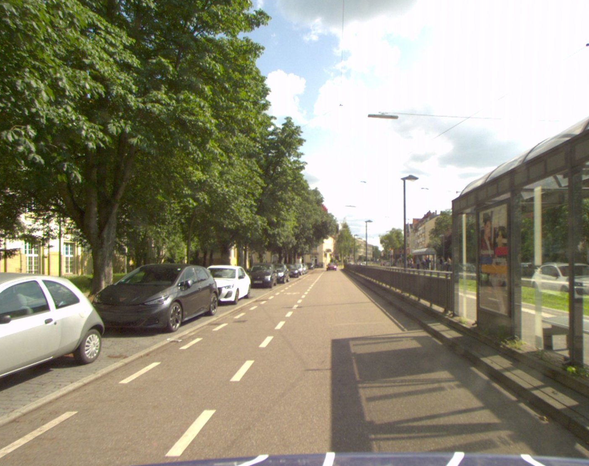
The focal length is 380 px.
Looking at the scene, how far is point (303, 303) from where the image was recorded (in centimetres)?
1515

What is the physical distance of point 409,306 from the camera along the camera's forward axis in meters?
11.6

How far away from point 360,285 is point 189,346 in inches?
671

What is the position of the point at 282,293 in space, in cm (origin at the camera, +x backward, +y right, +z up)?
(-2024, -51, -327)

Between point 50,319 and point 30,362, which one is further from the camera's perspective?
point 50,319

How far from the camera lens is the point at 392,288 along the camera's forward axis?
16.1 metres

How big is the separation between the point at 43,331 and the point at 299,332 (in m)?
5.20

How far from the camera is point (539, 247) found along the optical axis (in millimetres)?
4471

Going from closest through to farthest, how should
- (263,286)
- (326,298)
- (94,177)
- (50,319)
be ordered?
(50,319), (94,177), (326,298), (263,286)

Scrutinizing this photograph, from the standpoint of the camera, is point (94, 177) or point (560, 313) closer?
point (560, 313)

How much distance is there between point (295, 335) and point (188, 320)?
281 cm

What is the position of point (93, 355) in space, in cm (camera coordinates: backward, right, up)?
(-625, -313, -195)

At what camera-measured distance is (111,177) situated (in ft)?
55.7

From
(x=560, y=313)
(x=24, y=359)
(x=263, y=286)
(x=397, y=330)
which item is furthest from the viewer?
(x=263, y=286)

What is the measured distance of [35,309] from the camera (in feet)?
21.3

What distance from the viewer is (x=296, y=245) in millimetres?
55608

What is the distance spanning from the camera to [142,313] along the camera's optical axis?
8241 mm

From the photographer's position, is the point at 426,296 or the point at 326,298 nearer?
the point at 426,296

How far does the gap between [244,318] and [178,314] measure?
3134mm

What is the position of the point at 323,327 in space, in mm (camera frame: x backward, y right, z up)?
(-9520, 804, -2412)

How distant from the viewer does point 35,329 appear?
5.16m

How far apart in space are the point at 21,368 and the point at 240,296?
1033cm

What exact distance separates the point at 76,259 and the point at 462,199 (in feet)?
132
